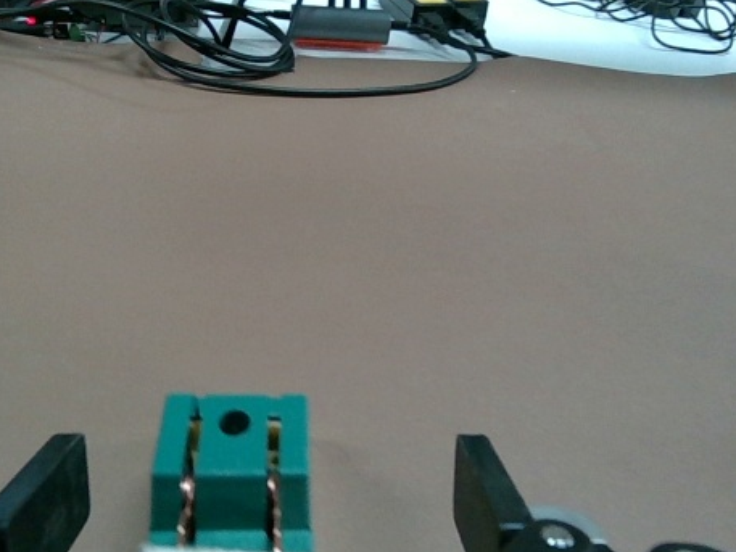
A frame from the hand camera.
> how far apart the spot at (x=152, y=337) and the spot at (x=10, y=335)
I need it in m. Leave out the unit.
0.058
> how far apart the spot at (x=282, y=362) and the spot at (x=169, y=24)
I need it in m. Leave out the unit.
0.310
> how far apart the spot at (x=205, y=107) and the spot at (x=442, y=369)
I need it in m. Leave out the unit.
0.279
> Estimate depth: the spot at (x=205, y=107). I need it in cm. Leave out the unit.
43.6
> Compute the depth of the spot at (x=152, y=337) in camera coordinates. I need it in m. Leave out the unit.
0.258
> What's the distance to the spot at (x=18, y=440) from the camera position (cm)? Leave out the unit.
21.3
